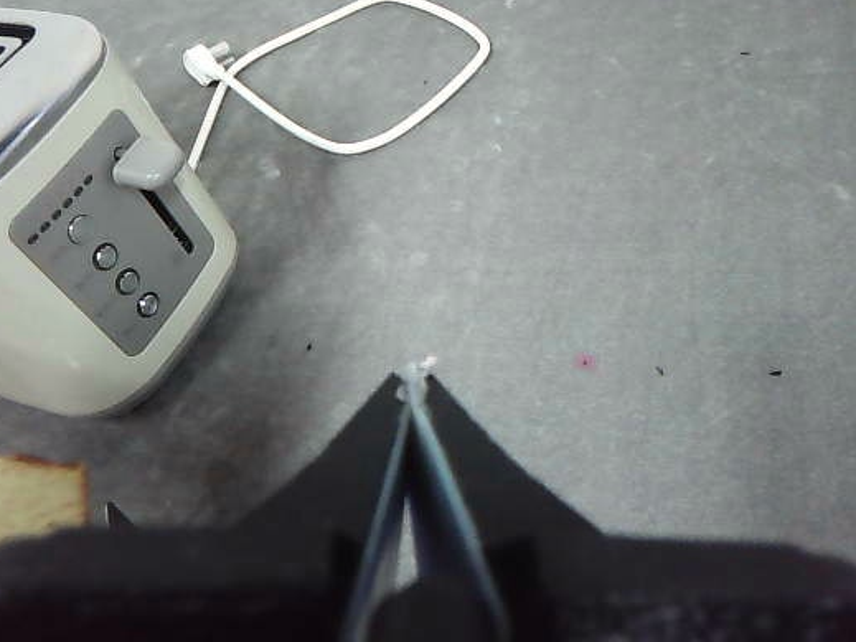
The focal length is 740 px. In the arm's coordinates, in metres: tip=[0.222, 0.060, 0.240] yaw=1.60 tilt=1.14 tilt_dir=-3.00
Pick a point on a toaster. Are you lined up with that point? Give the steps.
Toaster: at (60, 253)
Going straight down, the gripper lands: below the picture
Offset right in the picture: about -0.196 m
Offset up in the picture: about 0.163 m
Picture right, in the arm's axes = (cos(yaw), sin(yaw)) = (cos(1.60), sin(1.60)) = (-0.029, 1.000)
Picture up, in the arm's axes = (-sin(yaw), cos(yaw)) = (-1.000, -0.029)
Move = offset right * picture right + offset up * picture up = -0.196 * (-0.029, 1.000) + 0.163 * (-1.000, -0.029) = (-0.157, -0.201) m
New position = tip + move = (0.222, 0.060) + (-0.157, -0.201) = (0.065, -0.141) m
Distance to move = sqrt((-0.157)^2 + (-0.201)^2) = 0.255 m
Lined up (within 0.02 m)? 0.255 >= 0.02, so no
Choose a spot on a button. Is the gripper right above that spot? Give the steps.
Button: at (104, 258)
Going straight down, the gripper lands: below the picture
Offset right in the picture: about -0.190 m
Offset up in the picture: about 0.176 m
Picture right, in the arm's axes = (cos(yaw), sin(yaw)) = (cos(1.60), sin(1.60)) = (-0.029, 1.000)
Picture up, in the arm's axes = (-sin(yaw), cos(yaw)) = (-1.000, -0.029)
Move = offset right * picture right + offset up * picture up = -0.190 * (-0.029, 1.000) + 0.176 * (-1.000, -0.029) = (-0.170, -0.195) m
New position = tip + move = (0.222, 0.060) + (-0.170, -0.195) = (0.052, -0.135) m
Distance to move = sqrt((-0.170)^2 + (-0.195)^2) = 0.259 m
Lined up (within 0.02 m)? 0.259 >= 0.02, so no
